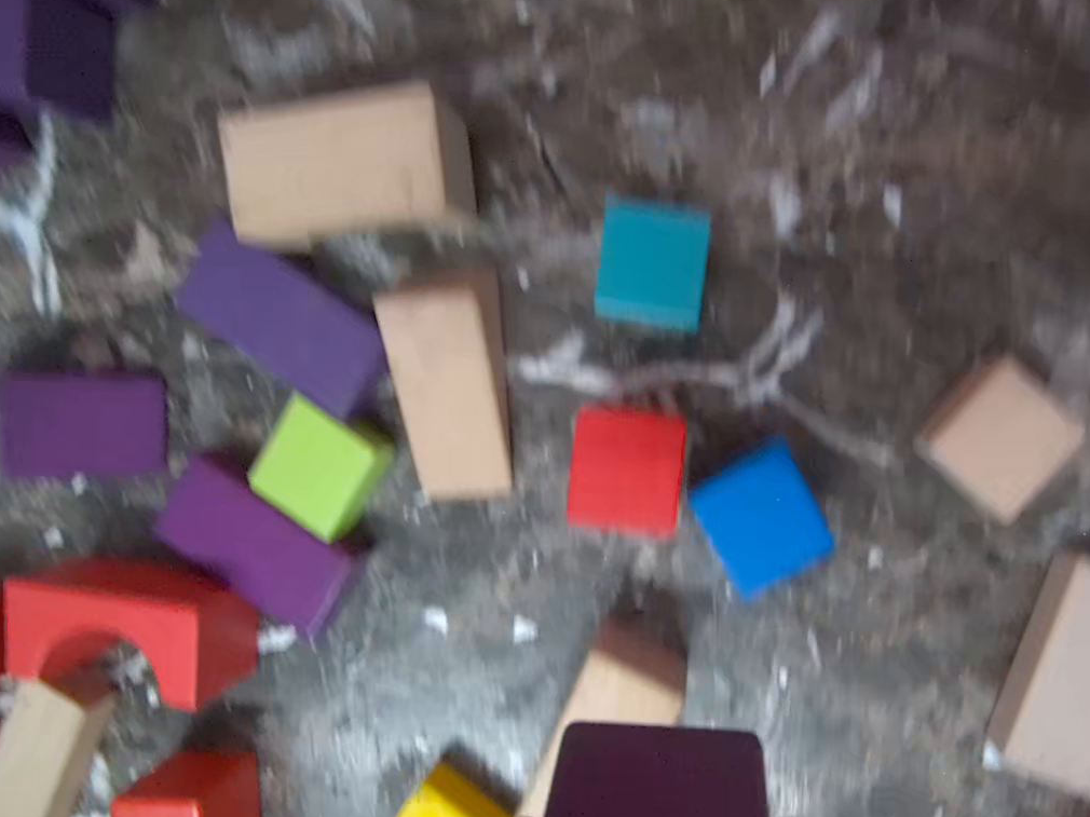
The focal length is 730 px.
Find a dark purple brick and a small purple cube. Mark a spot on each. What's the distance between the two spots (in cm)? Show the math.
Dark purple brick: at (260, 304), depth ~ 21.2 cm
Small purple cube: at (73, 421), depth ~ 21.8 cm
Offset in the image plane ~ 6.7 cm
Depth offset = 21.8 - 21.2 = 0.6 cm
Distance = sqrt(offset in the image plane**2 + depth offset**2) = sqrt(6.7**2 + 0.6**2) = 6.7 cm
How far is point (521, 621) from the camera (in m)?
0.23
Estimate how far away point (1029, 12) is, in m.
0.20
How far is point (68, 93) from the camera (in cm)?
21.0
